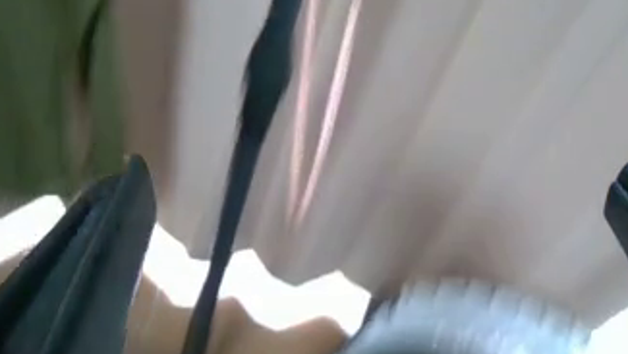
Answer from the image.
From where the picture was taken, the spot at (x=142, y=82) is about 86.5 cm away.
The spot at (x=171, y=14) has a depth from the camera of 77.5 cm.
Seen from the camera, of the spot at (x=532, y=333) and the spot at (x=283, y=155) the further one is the spot at (x=283, y=155).
The nearer to the camera, of the spot at (x=561, y=331) and the spot at (x=176, y=161), is the spot at (x=561, y=331).
